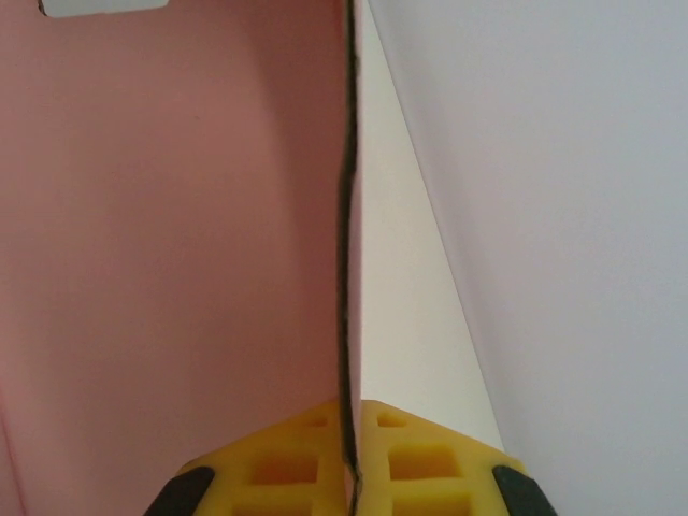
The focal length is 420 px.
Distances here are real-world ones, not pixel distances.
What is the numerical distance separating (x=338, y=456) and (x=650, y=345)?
525mm

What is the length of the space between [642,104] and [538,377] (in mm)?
340

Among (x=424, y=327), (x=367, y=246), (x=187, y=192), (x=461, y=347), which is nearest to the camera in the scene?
(x=187, y=192)

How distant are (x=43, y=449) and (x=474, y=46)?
0.494 meters

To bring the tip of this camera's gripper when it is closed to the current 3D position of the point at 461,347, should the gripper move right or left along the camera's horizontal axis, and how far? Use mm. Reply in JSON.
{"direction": "right", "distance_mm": 133}

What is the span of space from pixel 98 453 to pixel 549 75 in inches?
18.96

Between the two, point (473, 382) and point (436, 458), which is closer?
point (436, 458)

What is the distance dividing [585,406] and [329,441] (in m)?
0.568

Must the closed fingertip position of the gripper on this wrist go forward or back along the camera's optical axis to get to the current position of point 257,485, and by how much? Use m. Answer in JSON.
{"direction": "back", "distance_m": 0.034}

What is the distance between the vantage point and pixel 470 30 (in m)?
0.451

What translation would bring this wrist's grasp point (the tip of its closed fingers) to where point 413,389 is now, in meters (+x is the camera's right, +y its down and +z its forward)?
(0.059, 0.081, 0.277)

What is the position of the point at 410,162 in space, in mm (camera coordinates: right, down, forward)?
(70, -104, 460)

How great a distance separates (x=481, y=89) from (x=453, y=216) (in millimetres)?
151

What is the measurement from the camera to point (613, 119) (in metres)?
0.411

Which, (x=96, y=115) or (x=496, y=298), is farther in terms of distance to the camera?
(x=496, y=298)

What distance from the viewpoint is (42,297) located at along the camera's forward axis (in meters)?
0.132

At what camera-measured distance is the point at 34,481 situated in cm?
12.7

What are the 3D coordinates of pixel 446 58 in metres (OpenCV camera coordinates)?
(0.114, -0.225, 0.473)

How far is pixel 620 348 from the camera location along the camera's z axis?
0.480 metres

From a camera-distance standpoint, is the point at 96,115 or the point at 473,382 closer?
the point at 96,115

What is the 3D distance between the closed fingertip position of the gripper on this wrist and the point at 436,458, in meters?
0.028

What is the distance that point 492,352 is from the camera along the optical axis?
0.566m

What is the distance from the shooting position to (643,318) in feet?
1.499

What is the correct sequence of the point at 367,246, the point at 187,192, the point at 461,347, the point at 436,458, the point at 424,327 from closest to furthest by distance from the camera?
the point at 436,458
the point at 187,192
the point at 367,246
the point at 424,327
the point at 461,347

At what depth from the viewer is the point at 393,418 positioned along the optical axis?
0.080 metres

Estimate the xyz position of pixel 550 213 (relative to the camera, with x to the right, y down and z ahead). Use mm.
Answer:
(231, -50, 471)

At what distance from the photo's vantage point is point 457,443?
7.1cm
